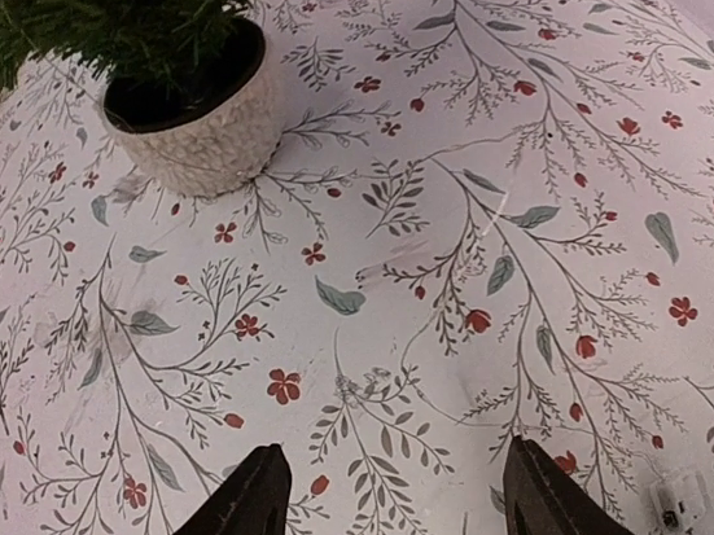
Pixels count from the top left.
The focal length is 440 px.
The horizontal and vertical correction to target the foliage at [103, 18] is 10.0 centimetres left and 10.6 centimetres up.
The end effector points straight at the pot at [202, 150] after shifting 9.4 centimetres left and 3.9 centimetres up.
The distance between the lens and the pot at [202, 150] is 20.7 centimetres.
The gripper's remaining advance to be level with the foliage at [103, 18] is 7.7 centimetres.
